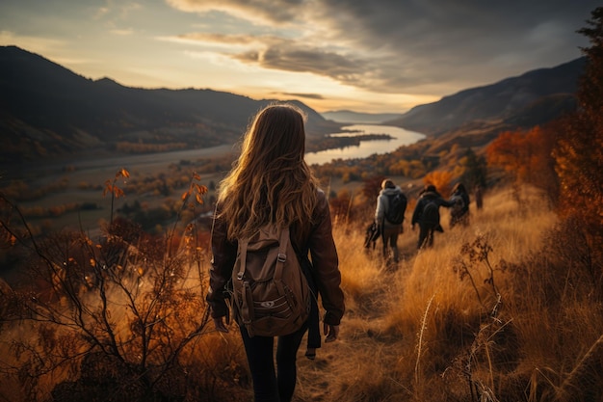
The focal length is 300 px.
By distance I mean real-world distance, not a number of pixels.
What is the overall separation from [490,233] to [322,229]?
4.92m

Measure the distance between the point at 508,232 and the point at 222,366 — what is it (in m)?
5.56

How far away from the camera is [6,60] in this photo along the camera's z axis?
39.6 metres

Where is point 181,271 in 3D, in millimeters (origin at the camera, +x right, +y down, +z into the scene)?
(-907, 532, 2254)

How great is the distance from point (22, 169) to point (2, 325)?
54.3m

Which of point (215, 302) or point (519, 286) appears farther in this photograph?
point (519, 286)

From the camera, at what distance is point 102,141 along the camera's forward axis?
6831 centimetres

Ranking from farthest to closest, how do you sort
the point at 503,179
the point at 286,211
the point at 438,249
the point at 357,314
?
the point at 503,179 → the point at 438,249 → the point at 357,314 → the point at 286,211

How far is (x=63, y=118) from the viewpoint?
194 ft

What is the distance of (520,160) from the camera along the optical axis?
36812 mm

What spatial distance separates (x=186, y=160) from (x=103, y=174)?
1000 inches

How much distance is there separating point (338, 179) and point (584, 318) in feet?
207

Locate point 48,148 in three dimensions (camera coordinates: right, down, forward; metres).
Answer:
(-41.52, -8.54, 48.94)

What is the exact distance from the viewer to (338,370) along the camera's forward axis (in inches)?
105

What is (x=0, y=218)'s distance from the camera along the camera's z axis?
1.62 metres

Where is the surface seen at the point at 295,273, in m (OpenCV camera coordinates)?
(-0.03, 0.34, 1.39)

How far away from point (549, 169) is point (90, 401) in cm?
1593

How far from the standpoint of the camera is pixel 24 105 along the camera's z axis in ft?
162

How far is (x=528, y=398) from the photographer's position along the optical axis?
1779 millimetres

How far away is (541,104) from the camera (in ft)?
253

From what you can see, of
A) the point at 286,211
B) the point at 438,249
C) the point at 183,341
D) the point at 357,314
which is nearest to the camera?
the point at 286,211

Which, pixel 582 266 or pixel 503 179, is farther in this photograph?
pixel 503 179

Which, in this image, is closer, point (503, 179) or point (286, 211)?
point (286, 211)
